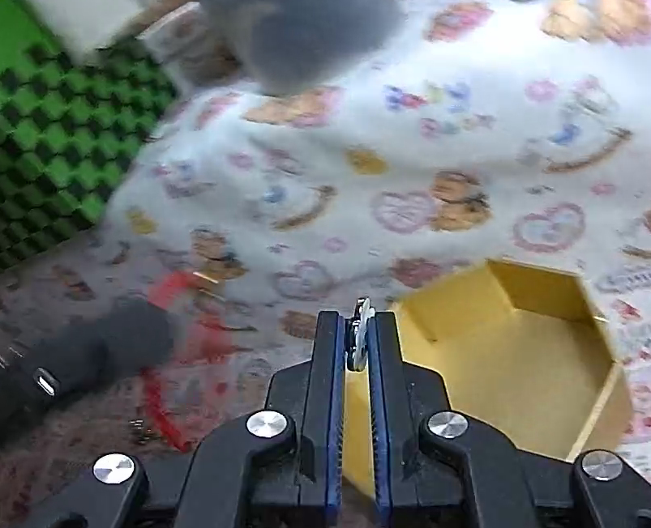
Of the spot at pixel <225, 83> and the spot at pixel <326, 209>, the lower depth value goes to the spot at pixel <326, 209>.
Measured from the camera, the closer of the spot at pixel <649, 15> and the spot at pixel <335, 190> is the spot at pixel <649, 15>.
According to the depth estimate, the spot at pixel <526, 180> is 20.0 cm from the camera.
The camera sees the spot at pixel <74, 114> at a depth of 23.7 cm.
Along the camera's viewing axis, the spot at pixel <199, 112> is 25.7 cm out.
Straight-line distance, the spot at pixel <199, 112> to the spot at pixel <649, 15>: 22.3 cm.
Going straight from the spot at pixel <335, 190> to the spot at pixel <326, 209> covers 1.3 cm.
